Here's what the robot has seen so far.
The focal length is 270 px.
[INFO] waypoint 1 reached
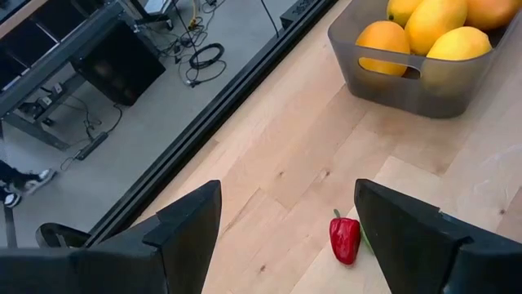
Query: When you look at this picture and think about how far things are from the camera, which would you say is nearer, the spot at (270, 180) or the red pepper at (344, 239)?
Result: red pepper at (344, 239)
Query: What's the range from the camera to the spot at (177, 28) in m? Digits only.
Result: 2.53
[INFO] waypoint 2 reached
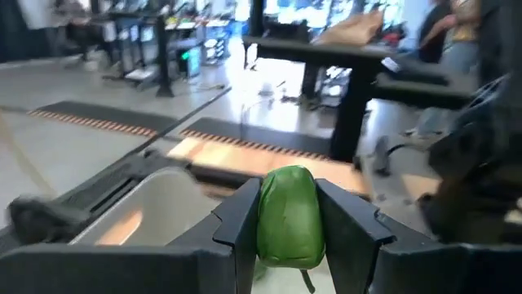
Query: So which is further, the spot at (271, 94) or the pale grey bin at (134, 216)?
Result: spot at (271, 94)
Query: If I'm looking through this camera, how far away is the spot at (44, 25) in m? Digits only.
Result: 3.84
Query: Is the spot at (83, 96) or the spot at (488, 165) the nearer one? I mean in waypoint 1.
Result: spot at (488, 165)
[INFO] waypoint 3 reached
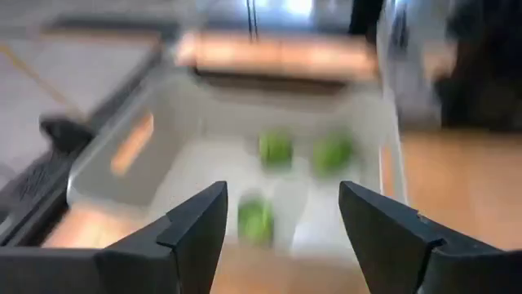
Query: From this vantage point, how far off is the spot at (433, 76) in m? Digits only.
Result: 0.28
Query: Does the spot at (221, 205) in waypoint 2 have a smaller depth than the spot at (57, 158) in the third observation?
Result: Yep.
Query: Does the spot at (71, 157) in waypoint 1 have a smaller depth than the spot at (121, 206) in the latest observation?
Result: Nope.
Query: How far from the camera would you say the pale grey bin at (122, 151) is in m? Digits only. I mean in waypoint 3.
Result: 0.20
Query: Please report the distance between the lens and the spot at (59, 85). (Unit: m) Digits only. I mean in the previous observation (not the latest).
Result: 3.63
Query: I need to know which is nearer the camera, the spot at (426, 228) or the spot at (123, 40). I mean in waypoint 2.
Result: spot at (426, 228)
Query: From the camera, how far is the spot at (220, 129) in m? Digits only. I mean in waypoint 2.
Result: 2.67
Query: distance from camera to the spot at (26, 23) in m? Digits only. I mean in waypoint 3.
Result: 2.70
